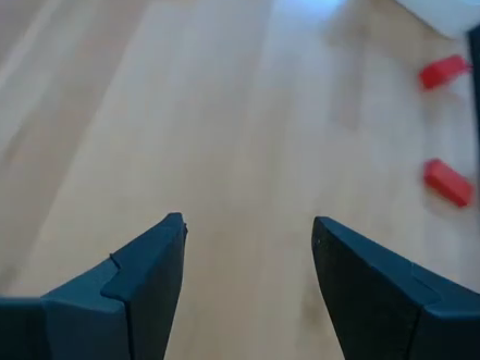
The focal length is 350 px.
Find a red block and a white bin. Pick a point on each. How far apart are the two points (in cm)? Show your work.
Red block: at (445, 181), depth ≈ 42.1 cm
White bin: at (455, 12), depth ≈ 53.2 cm
Difference across the image ≈ 26.9 cm
Depth difference = 53.2 − 42.1 = 11.1 cm
Distance = √(difference across the image² + depth difference²) = √(26.9² + 11.1²) = 29.1 cm
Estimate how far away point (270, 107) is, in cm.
39.9
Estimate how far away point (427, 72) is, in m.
0.486
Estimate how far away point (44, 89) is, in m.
0.326
